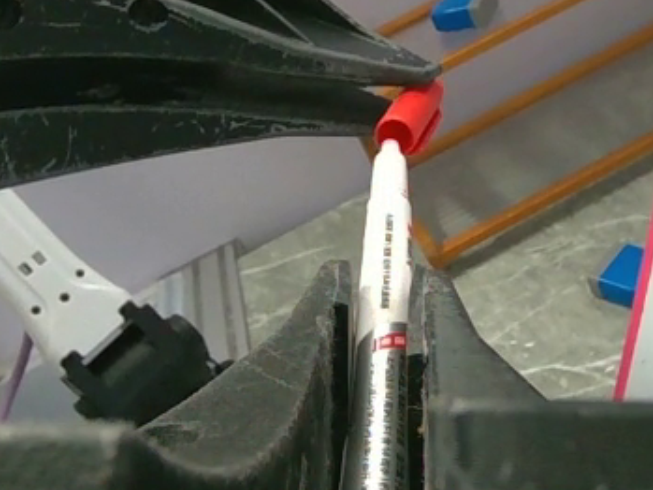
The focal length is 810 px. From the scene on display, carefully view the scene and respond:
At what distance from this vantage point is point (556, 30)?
2.587 feet

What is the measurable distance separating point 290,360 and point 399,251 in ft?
0.203

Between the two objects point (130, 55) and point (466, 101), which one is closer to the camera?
point (130, 55)

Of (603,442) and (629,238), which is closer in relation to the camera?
(603,442)

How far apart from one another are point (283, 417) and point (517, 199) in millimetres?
658

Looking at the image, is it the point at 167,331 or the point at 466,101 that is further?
the point at 466,101

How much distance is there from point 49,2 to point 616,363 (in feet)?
1.489

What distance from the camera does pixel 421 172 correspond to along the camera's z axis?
32.05 inches

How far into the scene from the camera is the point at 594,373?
54.2 centimetres

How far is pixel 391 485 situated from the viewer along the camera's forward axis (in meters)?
0.102

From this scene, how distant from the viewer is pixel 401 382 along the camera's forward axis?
4.69 inches

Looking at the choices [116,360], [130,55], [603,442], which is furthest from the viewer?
[116,360]

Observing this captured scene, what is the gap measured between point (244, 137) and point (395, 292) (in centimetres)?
9.8

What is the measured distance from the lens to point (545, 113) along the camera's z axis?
797 mm

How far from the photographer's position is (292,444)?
76mm

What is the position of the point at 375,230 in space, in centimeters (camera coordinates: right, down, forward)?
(1.0, -0.3, 16.9)

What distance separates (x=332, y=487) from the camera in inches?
3.93

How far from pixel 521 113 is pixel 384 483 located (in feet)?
2.494

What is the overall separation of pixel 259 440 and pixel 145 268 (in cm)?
84.2

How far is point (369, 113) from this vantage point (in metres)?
0.227

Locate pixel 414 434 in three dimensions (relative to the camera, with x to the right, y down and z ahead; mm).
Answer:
(12, 26, 112)

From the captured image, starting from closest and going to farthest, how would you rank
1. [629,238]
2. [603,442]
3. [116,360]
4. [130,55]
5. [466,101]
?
[603,442]
[130,55]
[116,360]
[629,238]
[466,101]

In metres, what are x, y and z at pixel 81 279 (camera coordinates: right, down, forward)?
(-0.156, 0.021, 0.551)
